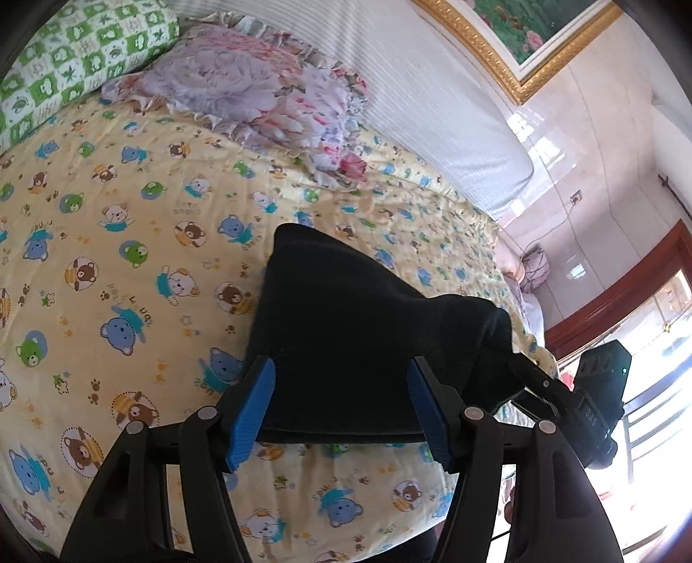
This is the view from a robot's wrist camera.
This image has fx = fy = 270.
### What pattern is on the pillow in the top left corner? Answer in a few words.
Green and white checks

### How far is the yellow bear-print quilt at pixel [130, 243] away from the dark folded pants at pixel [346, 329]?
7.3 in

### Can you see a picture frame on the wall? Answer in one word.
Yes

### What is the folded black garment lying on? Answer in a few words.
A bed with a yellow cover

